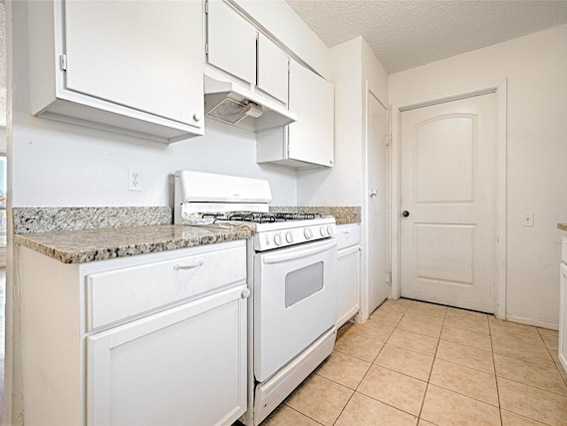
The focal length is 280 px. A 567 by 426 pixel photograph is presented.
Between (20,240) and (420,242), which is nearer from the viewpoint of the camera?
(20,240)

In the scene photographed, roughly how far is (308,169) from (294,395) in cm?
178

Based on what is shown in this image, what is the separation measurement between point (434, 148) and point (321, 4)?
169 centimetres

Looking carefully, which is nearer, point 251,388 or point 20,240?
point 20,240

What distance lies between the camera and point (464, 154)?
2.65 meters

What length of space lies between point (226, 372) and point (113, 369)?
463 millimetres

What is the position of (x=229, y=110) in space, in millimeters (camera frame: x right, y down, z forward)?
(-333, -633, 1715)

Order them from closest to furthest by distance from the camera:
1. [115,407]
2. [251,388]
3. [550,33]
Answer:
[115,407] < [251,388] < [550,33]

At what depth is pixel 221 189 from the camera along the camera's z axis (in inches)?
68.0

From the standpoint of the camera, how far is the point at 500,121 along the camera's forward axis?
2.43m

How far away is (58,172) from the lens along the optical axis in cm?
116

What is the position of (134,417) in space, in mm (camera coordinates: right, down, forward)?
(-437, 597, 806)

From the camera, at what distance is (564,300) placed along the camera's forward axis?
1.50 meters

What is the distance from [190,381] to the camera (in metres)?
0.96

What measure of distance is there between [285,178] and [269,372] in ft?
5.44

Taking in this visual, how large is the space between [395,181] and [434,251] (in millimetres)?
807

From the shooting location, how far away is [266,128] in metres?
2.06

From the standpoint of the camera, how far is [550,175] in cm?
225

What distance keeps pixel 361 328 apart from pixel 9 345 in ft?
6.89

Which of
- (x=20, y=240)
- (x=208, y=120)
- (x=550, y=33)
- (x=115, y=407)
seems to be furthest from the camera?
(x=550, y=33)

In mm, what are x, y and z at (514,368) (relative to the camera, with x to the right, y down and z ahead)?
(1379, 928, 1703)

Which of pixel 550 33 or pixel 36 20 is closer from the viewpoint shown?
pixel 36 20

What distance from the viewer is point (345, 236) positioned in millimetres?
2086
